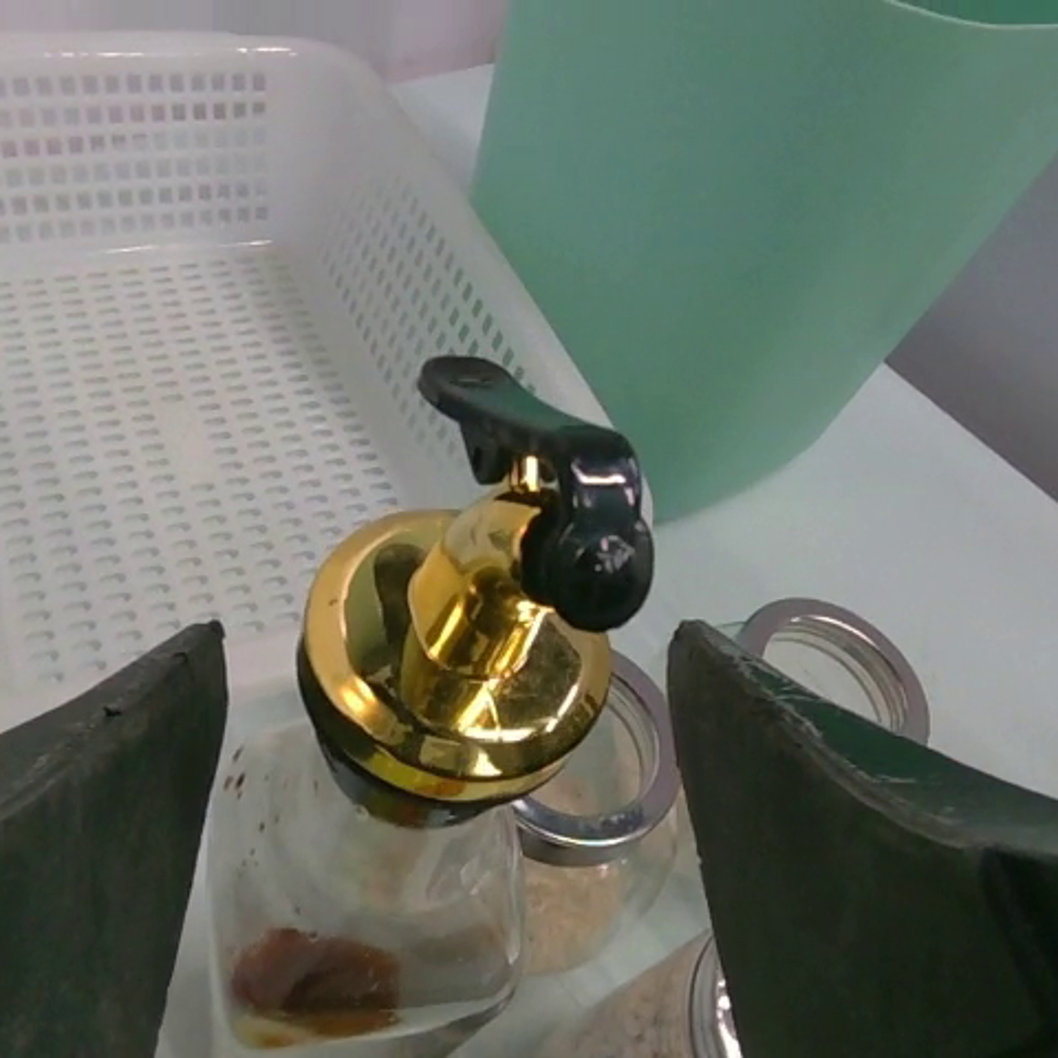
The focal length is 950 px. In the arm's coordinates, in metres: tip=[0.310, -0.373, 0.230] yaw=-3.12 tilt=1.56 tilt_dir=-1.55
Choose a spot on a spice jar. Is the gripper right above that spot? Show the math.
Spice jar: pixel (596, 825)
Spot straight below the gripper: (316, 1001)
Offset right in the image ≈ 0.067 m
Offset up in the image ≈ 0.025 m
Image right, in the arm's axes = (cos(yaw), sin(yaw)) = (cos(-3.12), sin(-3.12)) = (-1.000, -0.022)
Image up, in the arm's axes = (-sin(yaw), cos(yaw)) = (0.022, -1.000)
Move = offset right × image right + offset up × image up = 0.067 × (-1.000, -0.022) + 0.025 × (0.022, -1.000) = (-0.066, -0.026) m
Goal = tip + move = (0.310, -0.373) + (-0.066, -0.026) = (0.244, -0.399) m
Distance to move = √((-0.066)² + (-0.026)²) = 0.071 m
Lined up (within 0.02 m)? 0.071 ≥ 0.02, so no
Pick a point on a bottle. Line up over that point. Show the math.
Bottle: pixel (466, 600)
Spot straight below the gripper: (316, 1001)
Offset right in the image ≈ -0.008 m, ignoring height (the point only appears right of the landing spot because of the viewpoint)
Offset up in the image ≈ -0.026 m, ignoring height (the point only appears above the landing spot because of the viewpoint)
Image right, in the arm's axes = (cos(yaw), sin(yaw)) = (cos(-3.12), sin(-3.12)) = (-1.000, -0.022)
Image up, in the arm's axes = (-sin(yaw), cos(yaw)) = (0.022, -1.000)
Move = offset right × image right + offset up × image up = -0.008 × (-1.000, -0.022) + (-0.026) × (0.022, -1.000) = (0.007, 0.026) m
Goal = tip + move = (0.310, -0.373) + (0.007, 0.026) = (0.317, -0.347) m
Distance to move = √(0.007² + 0.026²) = 0.027 m
Already lined up (within 0.02 m)? 0.027 ≥ 0.02, so no
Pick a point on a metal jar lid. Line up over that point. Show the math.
Metal jar lid: pixel (803, 622)
Spot straight below the gripper: (316, 1001)
Offset right in the image ≈ 0.148 m
Offset up in the image ≈ 0.103 m
Image right, in the arm's axes = (cos(yaw), sin(yaw)) = (cos(-3.12), sin(-3.12)) = (-1.000, -0.022)
Image up, in the arm's axes = (-sin(yaw), cos(yaw)) = (0.022, -1.000)
Move = offset right × image right + offset up × image up = 0.148 × (-1.000, -0.022) + 0.103 × (0.022, -1.000) = (-0.146, -0.106) m
Goal = tip + move = (0.310, -0.373) + (-0.146, -0.106) = (0.164, -0.479) m
Distance to move = √((-0.146)² + (-0.106)²) = 0.180 m
Already lined up (within 0.02 m)? 0.180 ≥ 0.02, so no
